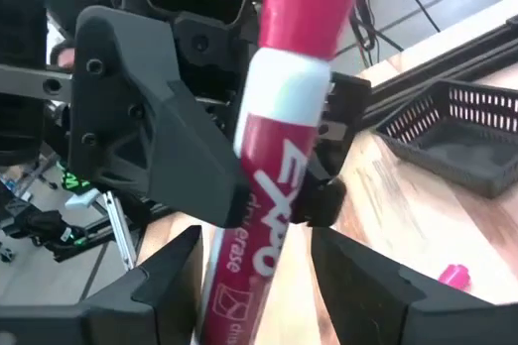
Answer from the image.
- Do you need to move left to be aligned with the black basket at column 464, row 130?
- no
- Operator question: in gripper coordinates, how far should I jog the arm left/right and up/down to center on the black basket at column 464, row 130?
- 28.5 cm to the right and 2.6 cm down
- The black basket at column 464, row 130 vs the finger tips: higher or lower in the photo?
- higher
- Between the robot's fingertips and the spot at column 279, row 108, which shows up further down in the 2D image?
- the robot's fingertips
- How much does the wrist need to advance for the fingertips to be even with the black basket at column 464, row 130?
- 29.8 cm
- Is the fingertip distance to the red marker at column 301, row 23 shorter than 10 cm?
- yes
